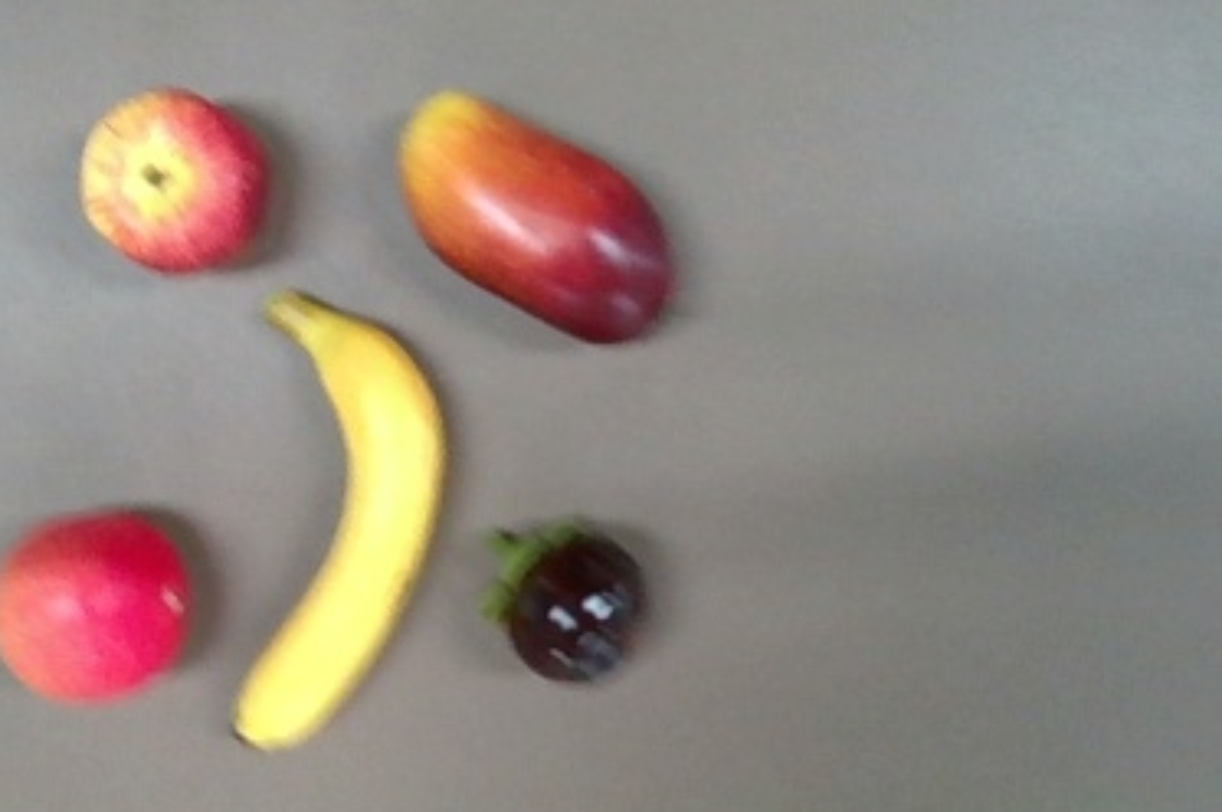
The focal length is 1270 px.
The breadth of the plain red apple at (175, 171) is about 68 millimeters.
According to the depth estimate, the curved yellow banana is 506 millimeters from the camera.
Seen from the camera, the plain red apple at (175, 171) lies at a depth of 471 millimeters.
